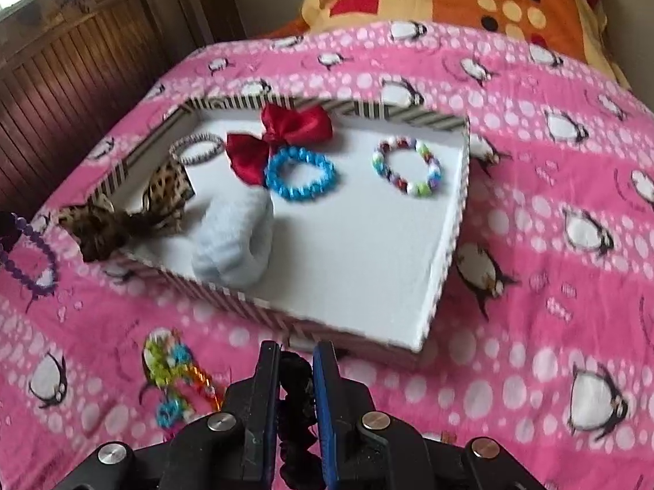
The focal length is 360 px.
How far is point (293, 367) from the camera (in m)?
0.118
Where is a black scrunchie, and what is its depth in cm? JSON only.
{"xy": [295, 429], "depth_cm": 11.2}
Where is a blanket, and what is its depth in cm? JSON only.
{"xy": [572, 176], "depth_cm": 24.7}
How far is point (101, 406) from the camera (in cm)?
21.9
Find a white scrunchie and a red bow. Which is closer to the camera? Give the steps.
White scrunchie: at (236, 241), depth ≈ 22.3 cm
Red bow: at (278, 136), depth ≈ 32.8 cm
Comparison: 22.3 < 32.8
Closer: white scrunchie
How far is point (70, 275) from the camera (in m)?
0.311
